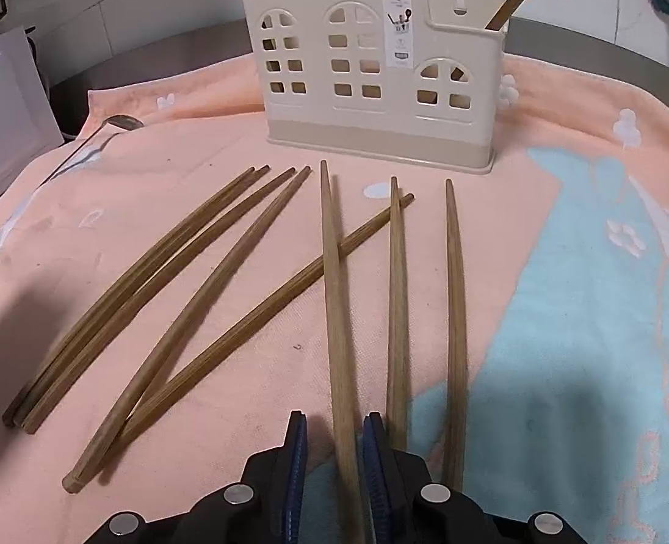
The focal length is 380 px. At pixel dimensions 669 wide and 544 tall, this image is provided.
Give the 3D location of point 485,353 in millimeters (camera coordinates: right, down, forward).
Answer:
(62, 32, 142)

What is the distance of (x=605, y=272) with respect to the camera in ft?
0.57

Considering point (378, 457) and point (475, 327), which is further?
point (475, 327)

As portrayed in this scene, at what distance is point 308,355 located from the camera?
0.15 meters

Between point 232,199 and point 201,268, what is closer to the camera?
point 201,268

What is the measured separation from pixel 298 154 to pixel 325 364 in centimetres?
20.2

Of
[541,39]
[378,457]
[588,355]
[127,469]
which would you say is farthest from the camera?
[541,39]

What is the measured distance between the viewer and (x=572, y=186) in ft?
0.80

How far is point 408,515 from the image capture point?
6.5 centimetres

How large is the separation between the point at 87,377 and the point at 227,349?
0.08 meters

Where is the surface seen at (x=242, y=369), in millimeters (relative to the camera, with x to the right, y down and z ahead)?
(-38, 39, 146)

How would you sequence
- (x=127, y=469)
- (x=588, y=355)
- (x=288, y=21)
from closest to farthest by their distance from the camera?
(x=127, y=469) → (x=588, y=355) → (x=288, y=21)

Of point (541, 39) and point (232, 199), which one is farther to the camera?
point (541, 39)

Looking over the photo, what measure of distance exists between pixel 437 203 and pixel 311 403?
150 mm

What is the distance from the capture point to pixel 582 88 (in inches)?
11.33

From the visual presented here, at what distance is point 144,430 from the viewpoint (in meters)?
0.13

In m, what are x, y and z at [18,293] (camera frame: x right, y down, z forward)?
(-0.235, 0.005, 0.207)

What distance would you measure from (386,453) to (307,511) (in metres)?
0.04

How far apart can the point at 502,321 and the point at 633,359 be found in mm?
69

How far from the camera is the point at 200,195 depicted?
260 millimetres

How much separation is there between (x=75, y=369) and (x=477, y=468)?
0.18 metres

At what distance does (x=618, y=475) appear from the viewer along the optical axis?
0.304 ft

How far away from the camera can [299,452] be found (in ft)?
0.30
